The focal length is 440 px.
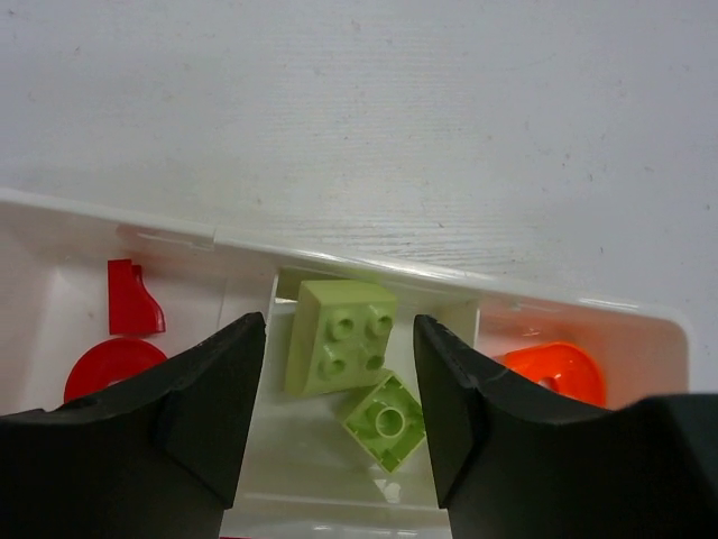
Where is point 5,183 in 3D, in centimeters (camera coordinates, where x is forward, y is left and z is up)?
(19.8, 16.2, 4.2)

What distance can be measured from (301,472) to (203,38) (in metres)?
0.223

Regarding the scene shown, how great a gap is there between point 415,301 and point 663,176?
19.5 centimetres

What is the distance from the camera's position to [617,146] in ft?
0.885

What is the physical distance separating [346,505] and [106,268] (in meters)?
0.145

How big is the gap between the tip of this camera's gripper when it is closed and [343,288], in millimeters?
20

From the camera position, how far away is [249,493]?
7.81 inches

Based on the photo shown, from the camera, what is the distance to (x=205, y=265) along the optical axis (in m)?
0.193

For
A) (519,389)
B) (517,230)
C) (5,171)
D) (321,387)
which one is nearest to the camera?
(519,389)

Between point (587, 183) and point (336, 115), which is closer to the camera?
point (336, 115)

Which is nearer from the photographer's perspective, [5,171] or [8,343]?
[8,343]

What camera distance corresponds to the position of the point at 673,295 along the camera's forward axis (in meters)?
0.261

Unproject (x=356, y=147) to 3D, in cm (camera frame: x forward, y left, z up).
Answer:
(23.5, 0.3, 6.9)

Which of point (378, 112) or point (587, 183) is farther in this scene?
point (587, 183)

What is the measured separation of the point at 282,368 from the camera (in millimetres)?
202

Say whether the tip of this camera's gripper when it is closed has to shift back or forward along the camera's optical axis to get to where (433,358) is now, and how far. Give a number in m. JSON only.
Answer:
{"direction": "back", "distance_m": 0.034}

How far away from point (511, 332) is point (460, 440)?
0.502 ft

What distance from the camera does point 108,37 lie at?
0.713 ft

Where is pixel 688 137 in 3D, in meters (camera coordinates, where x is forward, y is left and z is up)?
(0.282, -0.212, 0.090)

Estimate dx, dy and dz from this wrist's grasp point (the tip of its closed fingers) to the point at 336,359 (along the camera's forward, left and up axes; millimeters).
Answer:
(12, 4, -15)

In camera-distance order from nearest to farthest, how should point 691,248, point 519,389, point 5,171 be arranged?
1. point 519,389
2. point 5,171
3. point 691,248

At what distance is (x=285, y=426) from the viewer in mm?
202

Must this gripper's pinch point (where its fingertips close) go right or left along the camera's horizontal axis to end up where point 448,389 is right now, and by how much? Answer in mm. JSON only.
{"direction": "right", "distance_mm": 25}

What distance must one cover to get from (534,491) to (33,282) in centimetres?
20.7

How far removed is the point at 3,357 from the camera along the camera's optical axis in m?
0.173

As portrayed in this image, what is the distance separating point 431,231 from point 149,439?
188mm

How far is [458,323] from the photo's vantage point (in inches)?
7.86
